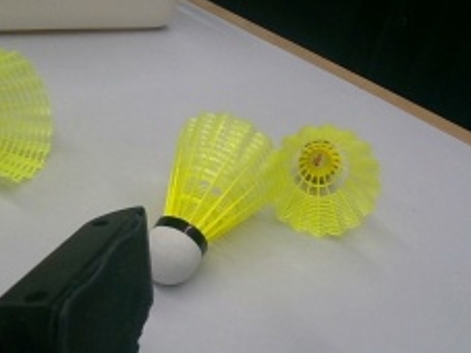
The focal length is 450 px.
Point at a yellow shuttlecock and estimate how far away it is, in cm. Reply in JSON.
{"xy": [324, 167], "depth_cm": 29.8}
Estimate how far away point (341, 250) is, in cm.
25.8
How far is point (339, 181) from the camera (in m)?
0.286
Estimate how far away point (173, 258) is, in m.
0.191
